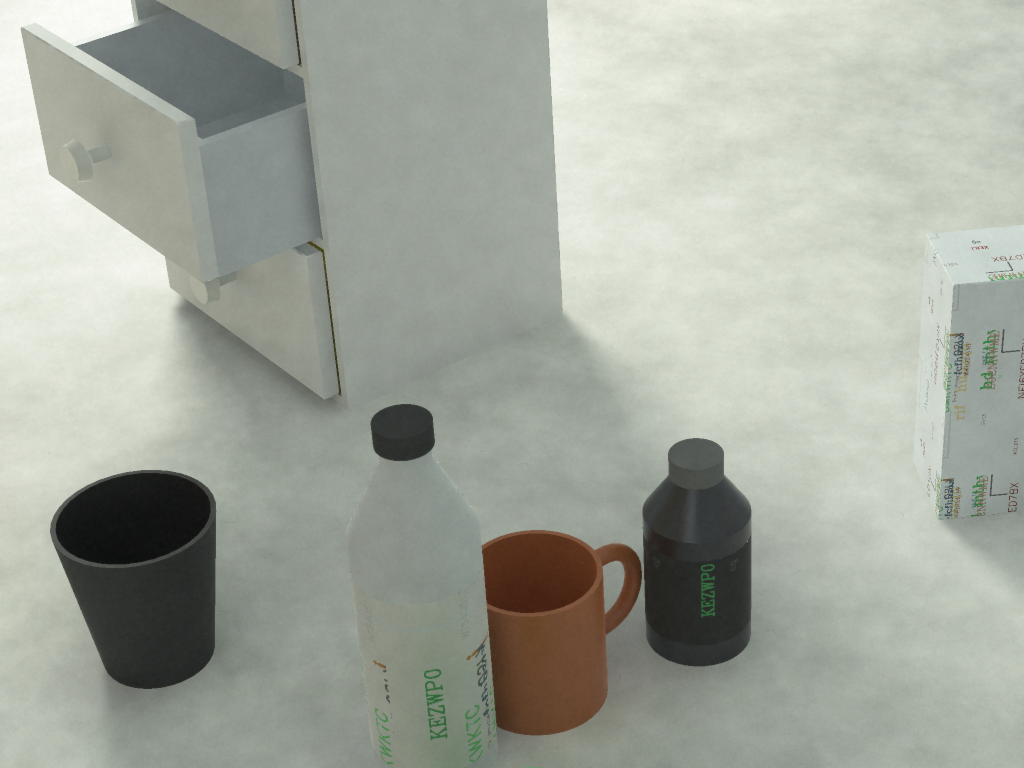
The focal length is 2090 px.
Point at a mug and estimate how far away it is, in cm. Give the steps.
Location: (557, 644)
Endpoints: (559, 532), (575, 727)
Span in pixels = √((575 - 559)² + (727 - 532)²) = 196 px
Real span ≈ 10.5 cm
Distance from the camera = focal length × real span / span in pixels = 2090 × 10.5 / 196 = 112.0 cm
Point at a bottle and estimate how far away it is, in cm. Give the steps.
Location: (697, 559)
Endpoints: (697, 438), (697, 665)
Span in pixels = 665 - 438 = 227 px
Real span ≈ 13.1 cm
Distance from the camera = focal length × real span / span in pixels = 2090 × 13.1 / 227 = 120.6 cm
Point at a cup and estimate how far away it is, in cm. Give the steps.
Location: (149, 599)
Endpoints: (133, 471), (133, 686)
Span in pixels = 686 - 471 = 215 px
Real span ≈ 12.1 cm
Distance from the camera = focal length × real span / span in pixels = 2090 × 12.1 / 215 = 117.6 cm
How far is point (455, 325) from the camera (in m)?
1.44
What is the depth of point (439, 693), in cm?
105.3
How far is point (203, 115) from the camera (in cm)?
148.8
